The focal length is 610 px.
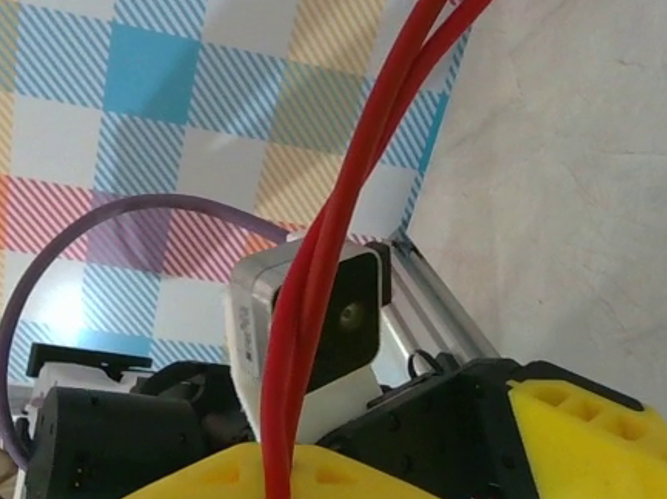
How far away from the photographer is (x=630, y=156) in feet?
1.20

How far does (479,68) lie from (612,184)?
0.747 feet

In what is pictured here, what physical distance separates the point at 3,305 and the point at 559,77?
0.61 metres

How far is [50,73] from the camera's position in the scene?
1.887 feet

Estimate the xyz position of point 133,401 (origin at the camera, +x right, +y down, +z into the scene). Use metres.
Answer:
(-0.084, 0.063, 0.245)

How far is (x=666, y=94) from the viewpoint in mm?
348

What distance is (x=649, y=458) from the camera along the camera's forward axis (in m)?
0.17

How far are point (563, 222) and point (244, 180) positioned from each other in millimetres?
353

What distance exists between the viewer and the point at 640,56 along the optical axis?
0.37m

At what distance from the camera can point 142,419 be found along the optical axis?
0.24 metres

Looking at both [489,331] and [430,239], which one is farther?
[430,239]

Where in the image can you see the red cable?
[316, 296]

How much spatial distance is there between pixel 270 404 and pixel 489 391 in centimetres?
15.3

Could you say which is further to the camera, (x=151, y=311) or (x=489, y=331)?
(x=151, y=311)

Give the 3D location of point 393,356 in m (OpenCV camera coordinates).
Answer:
(0.061, 0.112, 0.644)

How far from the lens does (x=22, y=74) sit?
570 millimetres

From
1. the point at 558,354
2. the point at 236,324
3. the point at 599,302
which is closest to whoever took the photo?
the point at 236,324

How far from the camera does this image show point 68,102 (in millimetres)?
589
